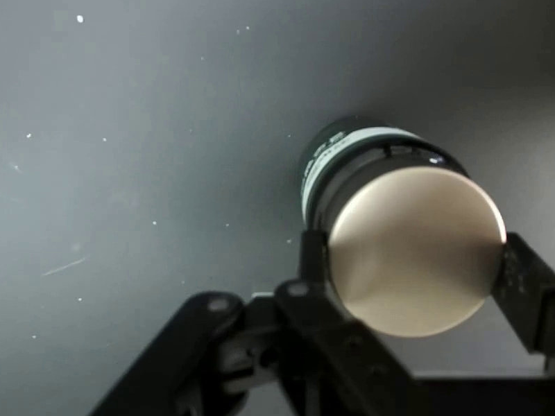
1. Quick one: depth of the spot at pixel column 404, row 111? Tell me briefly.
That's 0.260 m.
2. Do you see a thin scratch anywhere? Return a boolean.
True
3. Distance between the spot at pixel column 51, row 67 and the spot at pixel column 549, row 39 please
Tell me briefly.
About 0.247 m.
